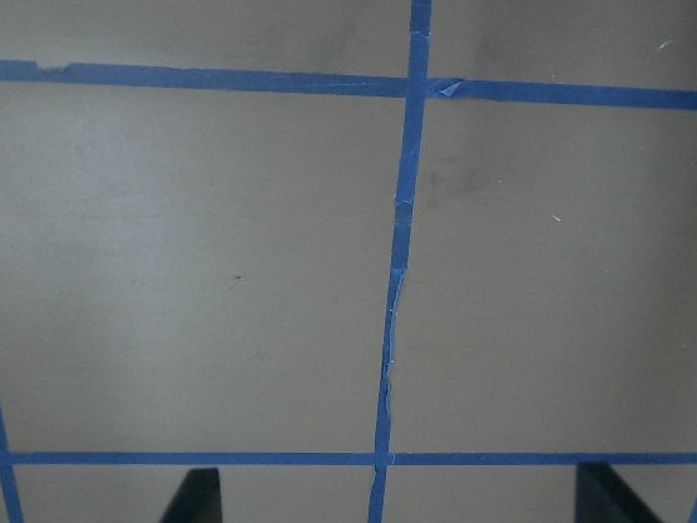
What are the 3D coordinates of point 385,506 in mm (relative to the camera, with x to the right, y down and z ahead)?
(25, 169, 399)

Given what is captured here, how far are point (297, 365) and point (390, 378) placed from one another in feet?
0.192

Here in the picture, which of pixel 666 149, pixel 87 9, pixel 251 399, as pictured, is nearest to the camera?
pixel 87 9

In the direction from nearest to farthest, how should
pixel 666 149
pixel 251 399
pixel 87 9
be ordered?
pixel 87 9
pixel 666 149
pixel 251 399

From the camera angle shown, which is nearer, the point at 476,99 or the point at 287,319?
the point at 476,99

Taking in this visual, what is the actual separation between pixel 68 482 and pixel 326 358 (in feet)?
0.626

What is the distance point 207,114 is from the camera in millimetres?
299

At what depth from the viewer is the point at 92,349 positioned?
0.343m

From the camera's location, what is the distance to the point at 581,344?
36.1 centimetres

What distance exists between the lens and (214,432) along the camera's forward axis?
1.211 feet

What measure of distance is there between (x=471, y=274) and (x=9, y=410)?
0.960 ft

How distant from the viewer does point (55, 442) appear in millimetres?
365

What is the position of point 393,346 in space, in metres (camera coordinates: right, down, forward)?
(0.027, 0.052, 0.354)

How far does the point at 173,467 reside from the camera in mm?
377

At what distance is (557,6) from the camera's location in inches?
11.40

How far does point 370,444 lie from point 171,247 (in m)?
0.179

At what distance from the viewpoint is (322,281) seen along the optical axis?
1.102 ft

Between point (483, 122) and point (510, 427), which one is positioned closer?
point (483, 122)

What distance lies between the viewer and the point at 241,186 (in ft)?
1.027

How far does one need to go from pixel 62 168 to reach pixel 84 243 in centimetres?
4.2

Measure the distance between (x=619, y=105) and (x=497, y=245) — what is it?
0.097 meters

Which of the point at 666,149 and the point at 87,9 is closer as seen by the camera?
the point at 87,9

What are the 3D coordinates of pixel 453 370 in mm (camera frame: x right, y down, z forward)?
(65, 68, 363)
